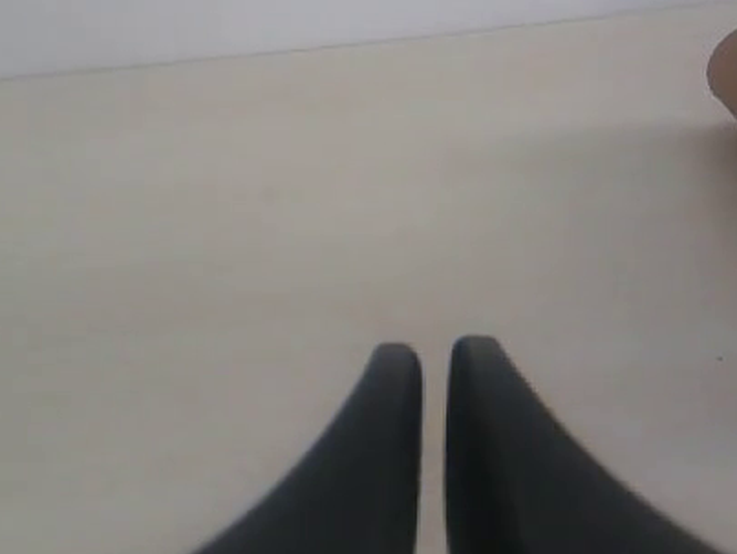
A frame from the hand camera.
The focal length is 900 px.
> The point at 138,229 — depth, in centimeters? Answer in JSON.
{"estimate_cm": 49.9}
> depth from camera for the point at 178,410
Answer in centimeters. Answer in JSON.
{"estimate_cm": 38.3}
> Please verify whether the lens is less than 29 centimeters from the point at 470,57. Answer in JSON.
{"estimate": false}
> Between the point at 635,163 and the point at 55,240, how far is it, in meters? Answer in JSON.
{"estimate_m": 0.320}
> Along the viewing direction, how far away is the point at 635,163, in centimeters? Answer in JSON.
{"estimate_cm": 49.0}
